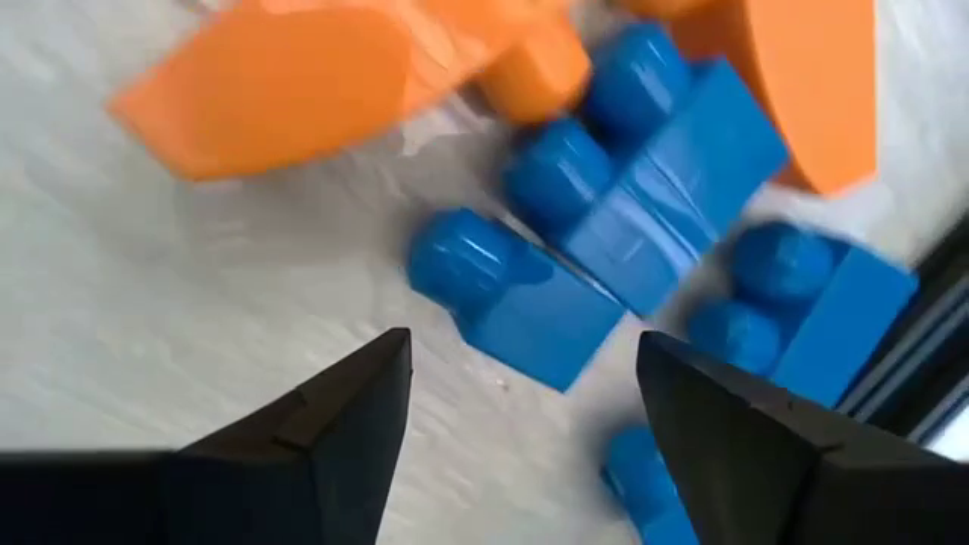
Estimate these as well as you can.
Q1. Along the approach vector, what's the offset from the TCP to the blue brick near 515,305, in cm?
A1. That'd be 2.5 centimetres.

